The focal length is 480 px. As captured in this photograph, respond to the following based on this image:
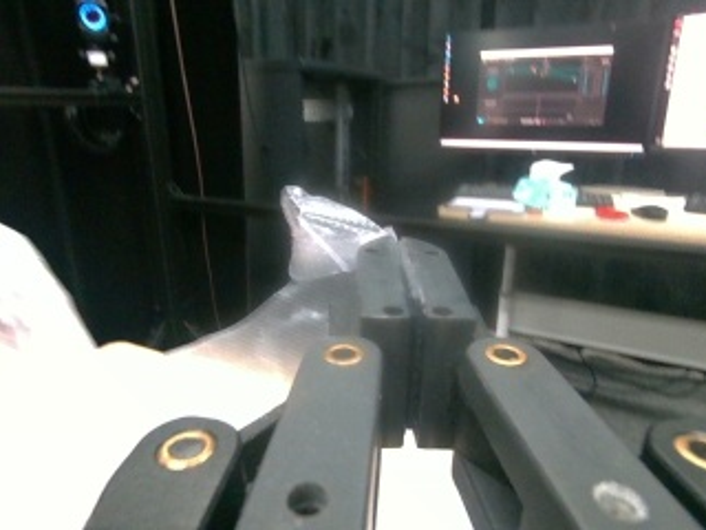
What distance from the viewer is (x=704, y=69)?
1.228 meters

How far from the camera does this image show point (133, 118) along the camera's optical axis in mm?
1408

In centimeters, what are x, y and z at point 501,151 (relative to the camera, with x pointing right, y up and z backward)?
(47.7, 36.4, -152.7)

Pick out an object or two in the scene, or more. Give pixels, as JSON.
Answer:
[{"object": "film", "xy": [329, 237]}]

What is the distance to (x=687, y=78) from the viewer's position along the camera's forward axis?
49.32 inches

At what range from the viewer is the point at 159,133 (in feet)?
4.673

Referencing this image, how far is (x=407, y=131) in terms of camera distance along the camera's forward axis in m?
2.042

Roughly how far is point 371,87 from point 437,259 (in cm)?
207.1

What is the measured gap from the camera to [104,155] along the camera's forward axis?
4.590 ft

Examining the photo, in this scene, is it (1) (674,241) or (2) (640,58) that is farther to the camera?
(2) (640,58)

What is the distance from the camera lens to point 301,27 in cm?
214.7

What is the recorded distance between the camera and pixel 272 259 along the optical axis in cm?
164.0

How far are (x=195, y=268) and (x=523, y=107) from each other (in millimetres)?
1164

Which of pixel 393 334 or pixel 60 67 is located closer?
pixel 393 334

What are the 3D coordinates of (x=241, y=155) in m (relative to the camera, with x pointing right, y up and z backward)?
(-0.334, 0.328, -1.442)

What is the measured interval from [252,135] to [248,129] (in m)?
0.027

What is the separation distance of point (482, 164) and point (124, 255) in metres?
1.364
